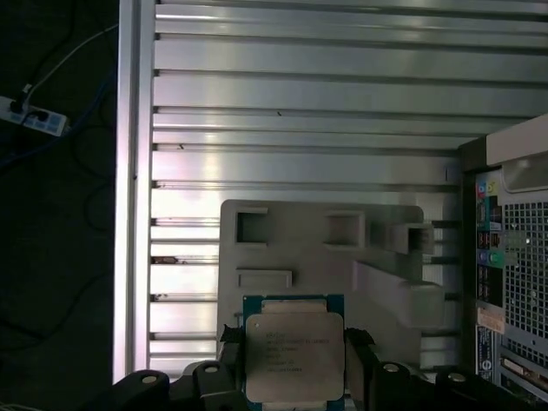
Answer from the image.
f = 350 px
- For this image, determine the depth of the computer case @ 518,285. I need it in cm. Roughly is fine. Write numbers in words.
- Thirty centimetres
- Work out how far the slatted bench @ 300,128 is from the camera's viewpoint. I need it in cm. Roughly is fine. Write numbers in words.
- Thirty-seven centimetres
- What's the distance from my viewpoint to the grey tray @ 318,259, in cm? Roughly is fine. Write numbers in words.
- Thirty-six centimetres
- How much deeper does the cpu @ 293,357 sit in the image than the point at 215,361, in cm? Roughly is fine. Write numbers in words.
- Three centimetres
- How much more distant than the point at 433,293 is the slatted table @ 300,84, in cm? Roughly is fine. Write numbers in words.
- Fifteen centimetres
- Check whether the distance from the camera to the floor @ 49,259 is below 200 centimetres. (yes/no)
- Yes
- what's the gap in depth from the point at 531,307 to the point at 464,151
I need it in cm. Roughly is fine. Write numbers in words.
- Seven centimetres
